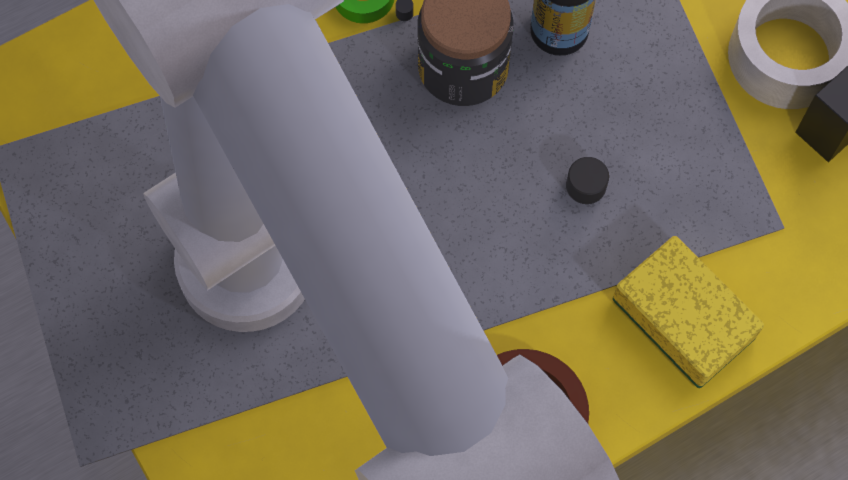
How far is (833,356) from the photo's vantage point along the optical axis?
2188 mm

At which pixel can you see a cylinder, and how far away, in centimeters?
(587, 180), 134.4 centimeters

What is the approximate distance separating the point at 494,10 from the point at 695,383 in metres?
0.35

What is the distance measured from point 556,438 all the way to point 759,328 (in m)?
0.60

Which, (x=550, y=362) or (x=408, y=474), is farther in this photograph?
(x=550, y=362)

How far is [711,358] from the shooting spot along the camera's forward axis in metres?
1.27

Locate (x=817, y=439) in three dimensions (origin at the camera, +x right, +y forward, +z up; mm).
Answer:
(538, 2147, -273)

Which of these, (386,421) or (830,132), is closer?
(386,421)

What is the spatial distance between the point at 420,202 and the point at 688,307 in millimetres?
248

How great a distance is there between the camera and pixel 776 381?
2175 millimetres

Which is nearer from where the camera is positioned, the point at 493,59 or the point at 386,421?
the point at 386,421

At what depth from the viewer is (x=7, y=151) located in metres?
1.38

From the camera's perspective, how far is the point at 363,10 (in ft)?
4.63

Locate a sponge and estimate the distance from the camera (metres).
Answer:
(687, 311), 1.289 metres

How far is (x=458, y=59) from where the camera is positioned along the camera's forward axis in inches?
51.71

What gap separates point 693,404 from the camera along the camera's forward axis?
1.30 meters

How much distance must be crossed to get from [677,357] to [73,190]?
0.54 m

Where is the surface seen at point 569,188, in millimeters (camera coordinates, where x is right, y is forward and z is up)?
(125, 1353, 44)

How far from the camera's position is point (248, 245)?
118.2 centimetres
